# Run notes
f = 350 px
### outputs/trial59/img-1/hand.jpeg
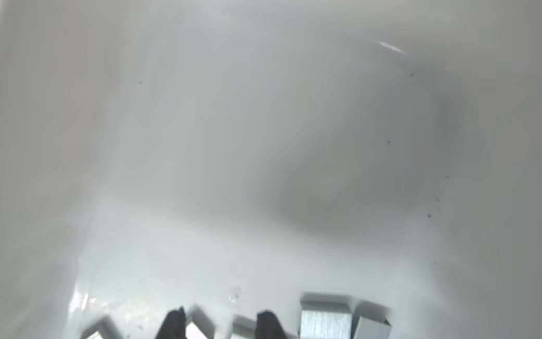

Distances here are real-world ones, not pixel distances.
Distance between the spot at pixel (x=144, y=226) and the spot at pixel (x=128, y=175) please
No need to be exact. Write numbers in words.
Two centimetres

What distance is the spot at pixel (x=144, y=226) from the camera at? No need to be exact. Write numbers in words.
Fourteen centimetres

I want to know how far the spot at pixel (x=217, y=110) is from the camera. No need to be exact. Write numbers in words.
Fourteen centimetres

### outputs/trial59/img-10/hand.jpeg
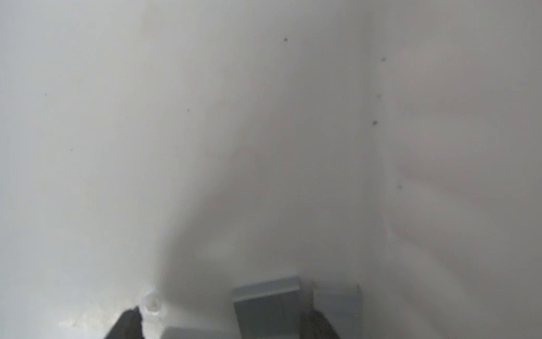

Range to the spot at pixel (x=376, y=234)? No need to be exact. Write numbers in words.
Ten centimetres

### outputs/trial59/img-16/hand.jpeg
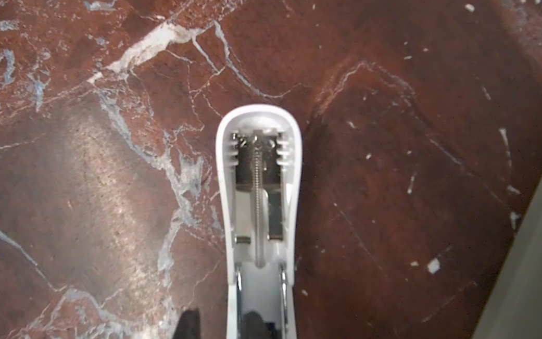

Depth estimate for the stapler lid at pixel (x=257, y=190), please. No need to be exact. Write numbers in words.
Thirteen centimetres

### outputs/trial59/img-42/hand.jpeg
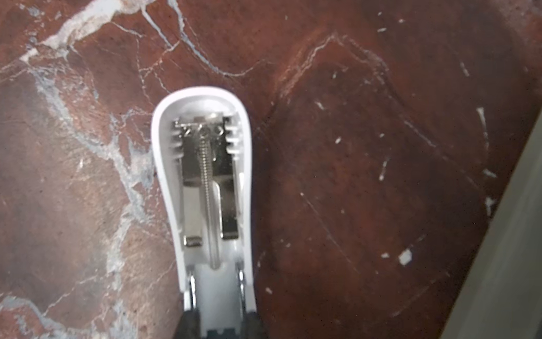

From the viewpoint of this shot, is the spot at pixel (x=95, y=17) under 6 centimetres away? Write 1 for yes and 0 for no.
0

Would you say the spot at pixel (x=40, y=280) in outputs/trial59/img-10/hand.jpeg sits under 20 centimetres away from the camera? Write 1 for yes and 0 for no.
1

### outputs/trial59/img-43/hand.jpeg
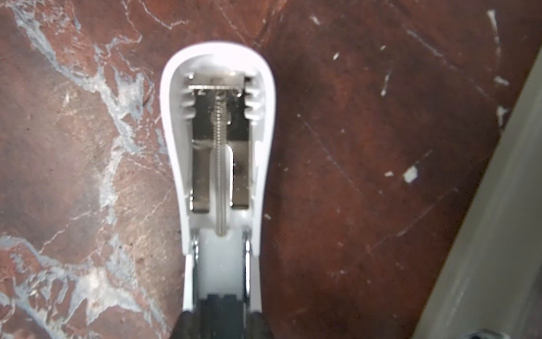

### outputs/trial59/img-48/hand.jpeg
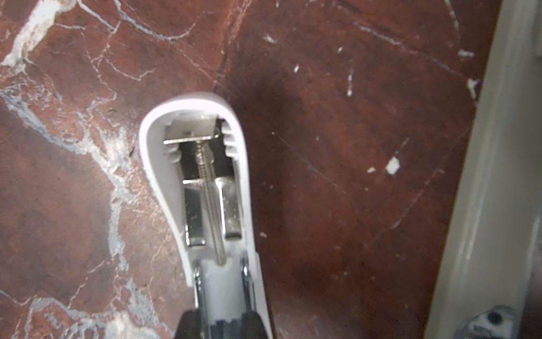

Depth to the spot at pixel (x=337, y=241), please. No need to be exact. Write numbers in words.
Thirteen centimetres

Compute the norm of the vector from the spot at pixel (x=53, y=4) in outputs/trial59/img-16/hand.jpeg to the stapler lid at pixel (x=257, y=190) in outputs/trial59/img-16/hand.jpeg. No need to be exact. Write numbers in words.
Thirteen centimetres

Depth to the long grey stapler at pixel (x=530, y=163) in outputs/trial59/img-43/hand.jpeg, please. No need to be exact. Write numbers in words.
Twelve centimetres

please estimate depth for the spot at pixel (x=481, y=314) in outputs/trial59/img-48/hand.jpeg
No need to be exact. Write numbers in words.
Twelve centimetres

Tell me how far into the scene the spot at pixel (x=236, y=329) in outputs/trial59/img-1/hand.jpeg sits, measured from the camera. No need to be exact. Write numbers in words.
Fifteen centimetres

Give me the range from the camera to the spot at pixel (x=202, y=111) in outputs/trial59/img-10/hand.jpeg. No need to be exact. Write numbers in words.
Ten centimetres

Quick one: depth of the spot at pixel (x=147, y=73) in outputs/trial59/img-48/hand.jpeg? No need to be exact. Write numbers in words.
Twelve centimetres

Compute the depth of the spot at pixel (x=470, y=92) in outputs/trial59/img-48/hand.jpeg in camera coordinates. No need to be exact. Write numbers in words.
Twelve centimetres

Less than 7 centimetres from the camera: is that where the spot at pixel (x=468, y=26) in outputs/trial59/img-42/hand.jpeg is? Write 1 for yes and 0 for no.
0

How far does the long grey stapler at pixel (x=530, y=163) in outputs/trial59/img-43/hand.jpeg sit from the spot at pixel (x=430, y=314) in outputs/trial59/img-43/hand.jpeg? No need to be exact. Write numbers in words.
Five centimetres

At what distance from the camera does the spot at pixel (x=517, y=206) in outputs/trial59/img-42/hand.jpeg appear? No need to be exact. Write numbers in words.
Thirteen centimetres

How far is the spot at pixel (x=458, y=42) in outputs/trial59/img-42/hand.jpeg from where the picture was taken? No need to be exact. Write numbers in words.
Fourteen centimetres

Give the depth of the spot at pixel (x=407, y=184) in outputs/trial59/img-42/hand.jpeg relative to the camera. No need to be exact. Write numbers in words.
Fourteen centimetres

